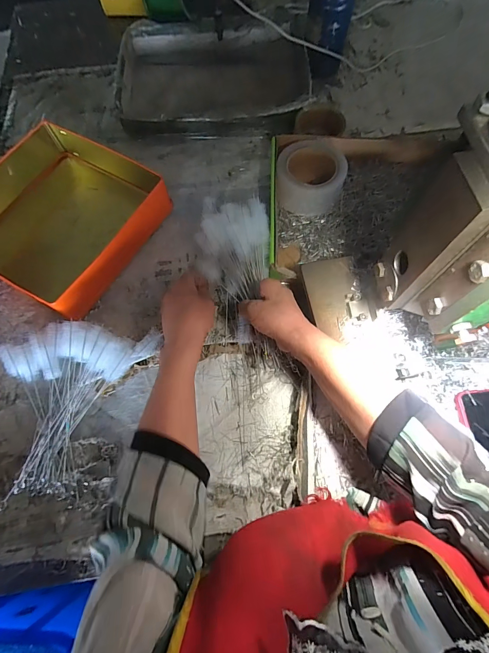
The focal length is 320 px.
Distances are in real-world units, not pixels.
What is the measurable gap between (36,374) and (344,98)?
0.74 meters

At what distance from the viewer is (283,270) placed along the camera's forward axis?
451 mm

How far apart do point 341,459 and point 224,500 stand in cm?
15.4

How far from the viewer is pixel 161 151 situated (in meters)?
0.60

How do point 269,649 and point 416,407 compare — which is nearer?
point 269,649

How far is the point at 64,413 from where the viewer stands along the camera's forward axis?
40.2 centimetres

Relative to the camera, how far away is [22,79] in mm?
685

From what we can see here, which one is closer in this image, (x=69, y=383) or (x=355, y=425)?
(x=355, y=425)

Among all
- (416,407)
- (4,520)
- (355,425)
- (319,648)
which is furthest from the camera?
(4,520)

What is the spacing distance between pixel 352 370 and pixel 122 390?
0.31 m

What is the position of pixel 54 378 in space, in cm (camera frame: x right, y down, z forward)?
(-24.3, 6.7, 40.9)

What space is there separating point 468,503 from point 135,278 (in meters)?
0.47

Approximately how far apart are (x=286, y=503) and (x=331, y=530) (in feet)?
0.30

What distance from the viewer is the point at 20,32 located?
755 millimetres

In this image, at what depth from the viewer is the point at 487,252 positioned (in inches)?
8.49

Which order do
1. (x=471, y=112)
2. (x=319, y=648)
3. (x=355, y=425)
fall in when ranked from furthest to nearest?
(x=355, y=425), (x=471, y=112), (x=319, y=648)

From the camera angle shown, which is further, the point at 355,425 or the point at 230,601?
the point at 355,425

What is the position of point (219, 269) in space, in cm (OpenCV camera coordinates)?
(-3.8, -8.5, 47.8)

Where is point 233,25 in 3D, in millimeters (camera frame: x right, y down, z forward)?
(-23, -633, 675)

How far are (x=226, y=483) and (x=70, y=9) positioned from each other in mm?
1123

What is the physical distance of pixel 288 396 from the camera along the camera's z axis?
43.7 centimetres

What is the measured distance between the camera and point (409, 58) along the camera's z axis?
68.0 cm

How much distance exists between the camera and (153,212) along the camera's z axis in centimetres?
48.6
